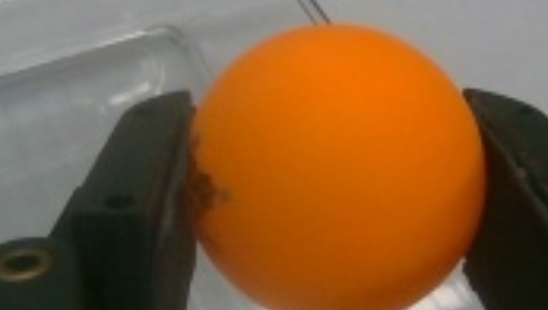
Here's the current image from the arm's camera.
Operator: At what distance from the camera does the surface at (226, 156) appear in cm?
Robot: It's 7.5 cm away.
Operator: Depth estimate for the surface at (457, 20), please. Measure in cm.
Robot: Looks like 29.0 cm.
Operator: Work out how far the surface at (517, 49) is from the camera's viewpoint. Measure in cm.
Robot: About 28.7 cm from the camera.
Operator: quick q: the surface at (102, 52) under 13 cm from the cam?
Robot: No
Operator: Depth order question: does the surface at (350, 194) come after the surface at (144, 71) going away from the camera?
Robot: No
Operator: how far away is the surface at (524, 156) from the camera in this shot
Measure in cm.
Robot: It's about 7.4 cm away.
